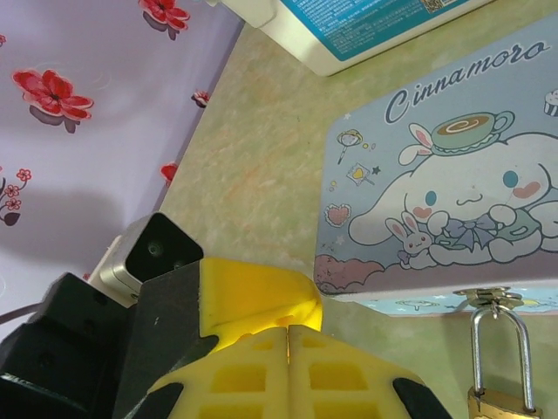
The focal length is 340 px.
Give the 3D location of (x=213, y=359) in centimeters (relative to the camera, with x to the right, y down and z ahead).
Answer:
(-1.5, 3.2, 7.3)

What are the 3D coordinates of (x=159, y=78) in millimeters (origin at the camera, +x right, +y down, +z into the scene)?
(-247, -267, 685)

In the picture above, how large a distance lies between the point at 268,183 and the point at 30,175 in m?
0.436

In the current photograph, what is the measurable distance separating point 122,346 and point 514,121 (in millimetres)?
191

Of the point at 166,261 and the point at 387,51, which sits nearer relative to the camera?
the point at 166,261

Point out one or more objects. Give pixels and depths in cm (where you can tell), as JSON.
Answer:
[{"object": "padlock", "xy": [501, 407]}, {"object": "cartoon tin", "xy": [436, 201], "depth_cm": 16.7}]

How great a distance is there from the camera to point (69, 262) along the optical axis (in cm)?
61.1

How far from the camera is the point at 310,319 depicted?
0.111 metres

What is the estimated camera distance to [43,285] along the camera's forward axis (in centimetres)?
58.8

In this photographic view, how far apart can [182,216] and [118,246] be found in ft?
1.223

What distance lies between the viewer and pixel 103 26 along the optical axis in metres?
0.615

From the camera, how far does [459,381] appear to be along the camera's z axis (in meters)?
0.194

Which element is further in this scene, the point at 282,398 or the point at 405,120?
the point at 405,120

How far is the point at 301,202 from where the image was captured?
1.160 ft

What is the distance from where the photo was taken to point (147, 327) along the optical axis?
4.44 inches

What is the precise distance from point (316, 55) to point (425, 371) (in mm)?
317

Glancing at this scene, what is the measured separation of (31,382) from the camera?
10.2 cm
